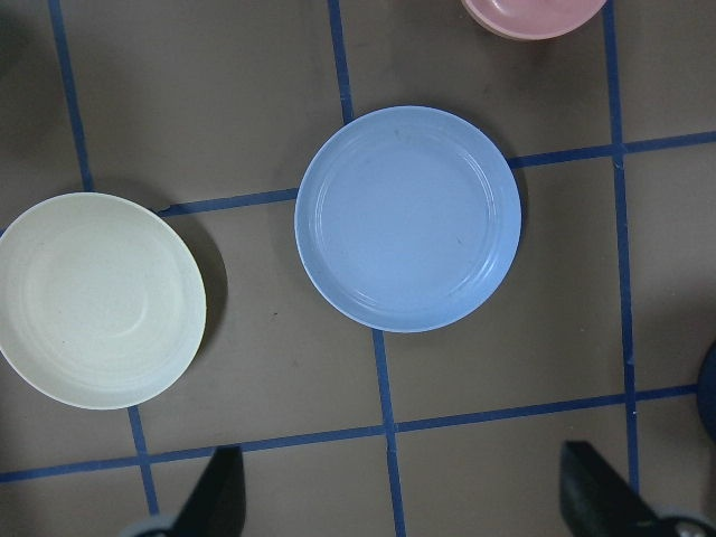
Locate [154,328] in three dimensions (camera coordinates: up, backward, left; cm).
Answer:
(-6.1, -49.4, 20.0)

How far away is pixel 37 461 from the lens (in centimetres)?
52.0

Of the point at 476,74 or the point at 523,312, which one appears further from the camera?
the point at 523,312

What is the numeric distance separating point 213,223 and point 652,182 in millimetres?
414

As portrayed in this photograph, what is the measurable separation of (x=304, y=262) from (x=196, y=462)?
0.238 metres

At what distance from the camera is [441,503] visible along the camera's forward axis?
1.735 ft

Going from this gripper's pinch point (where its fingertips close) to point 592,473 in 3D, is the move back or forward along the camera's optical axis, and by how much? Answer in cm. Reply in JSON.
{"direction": "back", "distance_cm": 3.0}

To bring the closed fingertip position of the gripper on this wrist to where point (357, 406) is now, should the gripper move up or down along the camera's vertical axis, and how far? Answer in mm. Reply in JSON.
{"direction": "down", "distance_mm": 81}

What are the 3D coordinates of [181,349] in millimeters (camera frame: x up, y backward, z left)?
(-80, -488, 172)

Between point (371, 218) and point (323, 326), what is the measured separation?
0.375 feet

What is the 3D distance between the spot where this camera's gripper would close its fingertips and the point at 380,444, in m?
0.380

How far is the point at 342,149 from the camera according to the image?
1.519 ft

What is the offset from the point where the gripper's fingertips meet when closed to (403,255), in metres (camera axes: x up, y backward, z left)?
(0.069, -0.329, -0.026)

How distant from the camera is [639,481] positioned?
1.729 ft

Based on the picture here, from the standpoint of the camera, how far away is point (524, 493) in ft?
1.732

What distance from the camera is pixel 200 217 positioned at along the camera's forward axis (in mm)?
486

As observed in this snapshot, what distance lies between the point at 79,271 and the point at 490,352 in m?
0.400

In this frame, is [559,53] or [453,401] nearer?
[559,53]

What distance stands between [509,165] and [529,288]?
4.68 inches

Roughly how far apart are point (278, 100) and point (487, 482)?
42.8 centimetres

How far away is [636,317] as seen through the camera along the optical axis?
50.2 centimetres

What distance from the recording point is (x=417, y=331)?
47.9 centimetres

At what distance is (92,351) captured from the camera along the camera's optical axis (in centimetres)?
49.7

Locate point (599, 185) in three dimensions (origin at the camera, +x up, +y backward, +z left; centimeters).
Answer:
(7.5, -48.4, -21.9)
